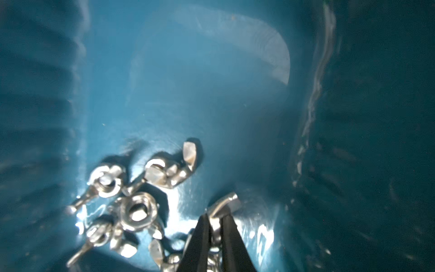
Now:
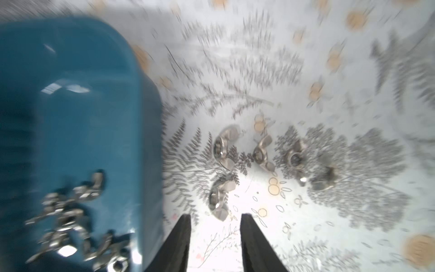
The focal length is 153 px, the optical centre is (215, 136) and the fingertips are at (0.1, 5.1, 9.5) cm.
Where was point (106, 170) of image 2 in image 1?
[205, 140]
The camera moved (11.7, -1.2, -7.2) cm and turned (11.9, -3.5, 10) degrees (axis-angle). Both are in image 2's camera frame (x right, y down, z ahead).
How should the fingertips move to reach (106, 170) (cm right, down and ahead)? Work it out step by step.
In image 1: (205, 140)
Lens distortion: small
Corrected for the turn = (205, 140) rotated by (-11.9, 3.5, -10) degrees = (218, 173)
Shift in x = 218 - 106 = 112 px
Pixels from centre = 218 - 215 = 3 px
Depth = (focal length × move right - pixels from centre × move ahead) / shift = (153 × 11.7 - 3 × (-7.2)) / 112 = (1790.1 - (-21.6)) / 112 = 1811.7 / 112 = 16.2 cm
Right of the camera ≈ -11.6 cm
Down from the camera ≈ 3.4 cm
Offset = (right, down, depth) - fingertips = (-11.6, 3.4, 16.2) - (0.1, 5.1, 9.5) = (-11.7, -1.7, 6.7) cm
If I closed now, would that point be between the fingertips? no
